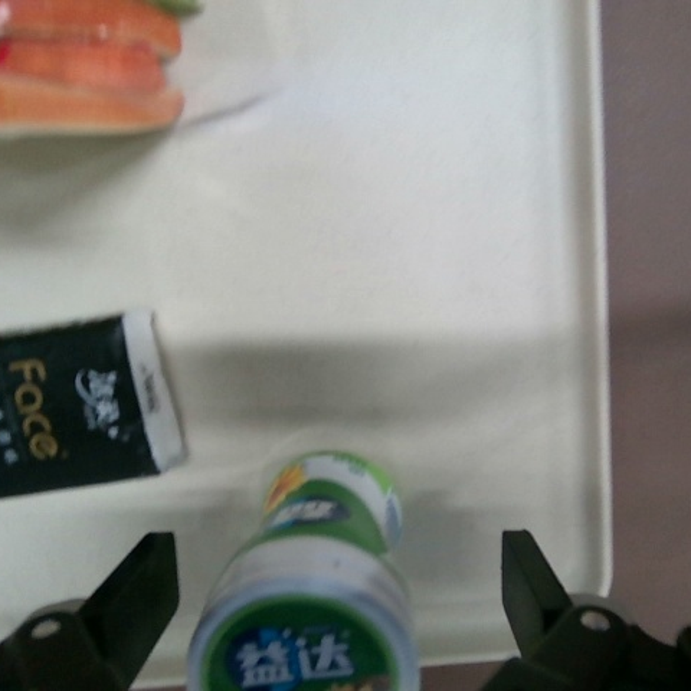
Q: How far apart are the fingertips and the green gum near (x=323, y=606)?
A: 3.5 cm
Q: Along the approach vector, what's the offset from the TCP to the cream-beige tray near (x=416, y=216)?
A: 4.6 cm
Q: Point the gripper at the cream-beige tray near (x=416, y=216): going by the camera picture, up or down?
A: up
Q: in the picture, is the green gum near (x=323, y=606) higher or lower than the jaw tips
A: lower
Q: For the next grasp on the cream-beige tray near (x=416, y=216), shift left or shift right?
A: right
